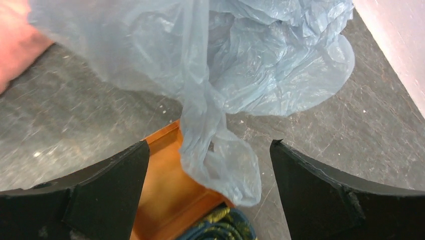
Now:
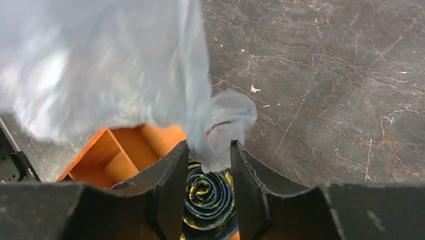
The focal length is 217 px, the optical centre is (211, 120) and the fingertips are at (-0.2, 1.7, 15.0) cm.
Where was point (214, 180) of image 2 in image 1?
[221, 238]
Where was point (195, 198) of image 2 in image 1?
out of view
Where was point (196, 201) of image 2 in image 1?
out of view
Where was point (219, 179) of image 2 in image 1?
[228, 235]
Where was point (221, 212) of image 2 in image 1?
out of view
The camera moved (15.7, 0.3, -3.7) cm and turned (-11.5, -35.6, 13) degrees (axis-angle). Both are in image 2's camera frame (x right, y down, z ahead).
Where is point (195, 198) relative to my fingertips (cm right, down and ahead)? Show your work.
Match in image 1: out of view, so can't triangulate
Depth by eye ≈ 21.5 cm
Right of the camera = (x - centre x) × depth / focal length = (195 - 211) × 21.5 / 217 = -1.6 cm
Down from the camera = (y - centre y) × depth / focal length = (198 - 120) × 21.5 / 217 = 7.7 cm
Offset = (right, down, depth) - fingertips = (-1.6, 7.7, 21.5) - (-0.2, 1.7, 15.0) = (-1.4, 6.0, 6.5) cm
Is that point where the fingertips would close? no
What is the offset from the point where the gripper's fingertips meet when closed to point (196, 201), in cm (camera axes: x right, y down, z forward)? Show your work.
Match in image 1: out of view, so can't triangulate
Depth by eye ≈ 21.5 cm
Right of the camera = (x - centre x) × depth / focal length = (196 - 211) × 21.5 / 217 = -1.5 cm
Down from the camera = (y - centre y) × depth / focal length = (201 - 120) × 21.5 / 217 = 8.0 cm
Offset = (right, down, depth) - fingertips = (-1.5, 8.0, 21.5) - (-0.2, 1.7, 15.0) = (-1.3, 6.3, 6.5) cm
Is that point where the fingertips would close? no
